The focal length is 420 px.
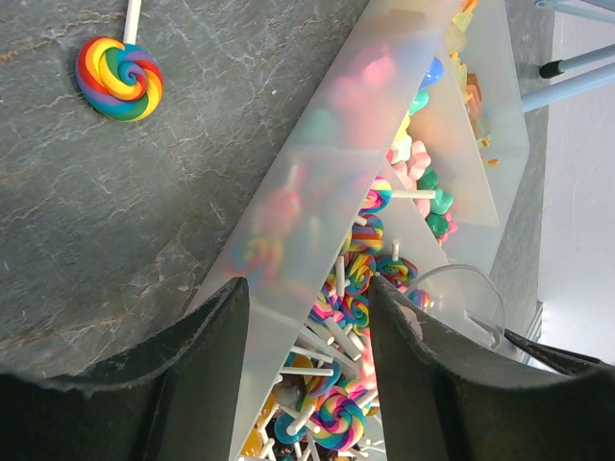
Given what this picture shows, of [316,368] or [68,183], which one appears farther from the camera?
[316,368]

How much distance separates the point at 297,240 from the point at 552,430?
0.125 metres

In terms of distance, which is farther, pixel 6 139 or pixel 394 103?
pixel 394 103

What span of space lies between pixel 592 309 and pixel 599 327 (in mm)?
37

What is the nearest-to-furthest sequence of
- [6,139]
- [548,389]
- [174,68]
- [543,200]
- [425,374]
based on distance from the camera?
1. [548,389]
2. [425,374]
3. [6,139]
4. [174,68]
5. [543,200]

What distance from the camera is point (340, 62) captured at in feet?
0.686

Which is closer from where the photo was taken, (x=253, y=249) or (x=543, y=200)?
(x=253, y=249)

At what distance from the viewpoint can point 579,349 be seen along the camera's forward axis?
770 millimetres

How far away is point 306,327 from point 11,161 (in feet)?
0.360

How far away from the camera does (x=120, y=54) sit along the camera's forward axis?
0.424ft

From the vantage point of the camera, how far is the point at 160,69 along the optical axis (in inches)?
5.74

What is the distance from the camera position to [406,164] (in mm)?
250

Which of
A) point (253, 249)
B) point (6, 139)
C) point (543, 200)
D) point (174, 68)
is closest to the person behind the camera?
point (6, 139)

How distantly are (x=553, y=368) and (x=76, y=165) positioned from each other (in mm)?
284

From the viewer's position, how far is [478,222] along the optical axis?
30.1 centimetres

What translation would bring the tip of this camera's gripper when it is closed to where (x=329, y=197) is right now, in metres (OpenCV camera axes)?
(0.009, -0.032, 0.016)

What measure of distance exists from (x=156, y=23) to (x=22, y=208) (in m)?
0.075

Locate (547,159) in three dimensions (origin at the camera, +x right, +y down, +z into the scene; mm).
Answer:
(380, -112, 651)

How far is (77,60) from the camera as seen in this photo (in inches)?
4.93

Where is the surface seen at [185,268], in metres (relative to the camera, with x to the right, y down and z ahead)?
(-0.049, 0.015, 0.167)

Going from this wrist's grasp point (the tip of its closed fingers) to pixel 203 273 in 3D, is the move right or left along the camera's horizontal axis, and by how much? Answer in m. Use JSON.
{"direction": "left", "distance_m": 0.043}

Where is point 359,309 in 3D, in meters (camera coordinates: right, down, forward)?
(0.023, 0.035, 0.182)

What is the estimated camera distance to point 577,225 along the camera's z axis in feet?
2.188

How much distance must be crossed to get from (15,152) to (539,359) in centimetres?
29.5

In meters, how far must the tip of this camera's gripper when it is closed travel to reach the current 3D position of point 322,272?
0.007

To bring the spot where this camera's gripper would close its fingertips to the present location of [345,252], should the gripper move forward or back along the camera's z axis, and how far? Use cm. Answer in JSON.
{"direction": "forward", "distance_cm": 3.1}

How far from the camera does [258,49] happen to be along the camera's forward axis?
0.581 ft
